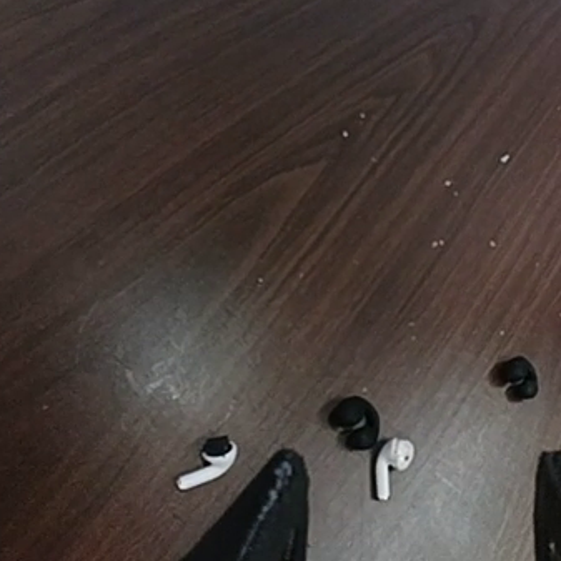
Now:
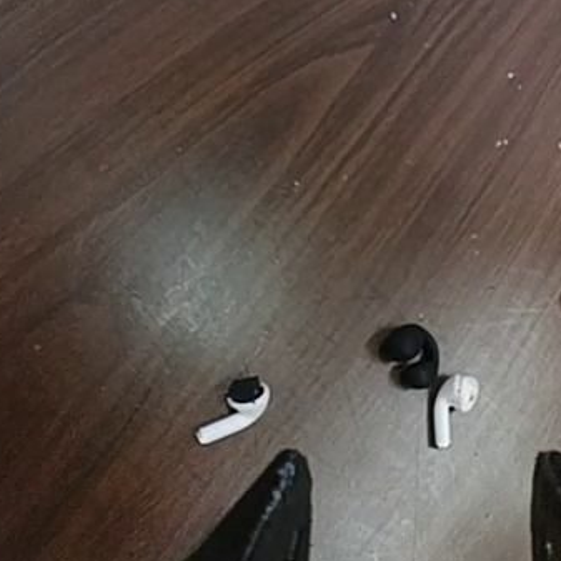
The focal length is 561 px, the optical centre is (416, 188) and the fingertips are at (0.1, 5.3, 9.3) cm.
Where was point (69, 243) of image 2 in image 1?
[73, 323]
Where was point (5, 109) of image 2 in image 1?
[19, 208]
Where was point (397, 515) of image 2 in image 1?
[344, 555]
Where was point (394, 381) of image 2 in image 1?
[341, 444]
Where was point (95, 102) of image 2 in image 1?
[94, 207]
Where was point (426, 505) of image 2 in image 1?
[370, 547]
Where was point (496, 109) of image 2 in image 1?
[434, 213]
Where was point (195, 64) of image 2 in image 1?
[177, 177]
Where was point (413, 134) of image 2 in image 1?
[360, 237]
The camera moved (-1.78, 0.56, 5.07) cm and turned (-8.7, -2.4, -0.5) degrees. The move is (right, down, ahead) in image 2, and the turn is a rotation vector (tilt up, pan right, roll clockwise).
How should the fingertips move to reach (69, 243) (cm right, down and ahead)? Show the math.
Same point in image 1: (73, 323)
Lens distortion: too large to triangulate
Depth by eye ≈ 18.8 cm
Right of the camera ≈ -13.4 cm
Down from the camera ≈ 2.1 cm
From the fingertips = (right, down, depth) − fingertips = (-13.4, 2.1, 18.8) − (0.1, 5.3, 9.3) = (-13.5, -3.2, 9.5) cm
Would the fingertips close on that exact spot? no
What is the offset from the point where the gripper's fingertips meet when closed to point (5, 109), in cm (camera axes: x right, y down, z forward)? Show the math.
Same point in image 1: (19, 208)
Lens distortion: noticeable, but triangulation still works here
With the camera's turn undone = (19, 208) rotated by (8.7, 2.4, 0.5) degrees = (51, 120)
Parallax in x = 51 − 5 = 46 px
Pixels from centre = 51 − 416 = -365 px
Depth = (focal length × move right − pixels from centre × move ahead) / parallax = (561 × (-1.78) − (-365) × 5.07) / 46 = (-998.58 − (-1850.55)) / 46 = 851.97 / 46 = 18.5 cm
Right of the camera ≈ -16.7 cm
Down from the camera ≈ -3.2 cm
From the fingertips = (right, down, depth) − fingertips = (-16.7, -3.2, 18.5) − (0.1, 5.3, 9.3) = (-16.8, -8.5, 9.2) cm
Would the fingertips close on that exact spot? no
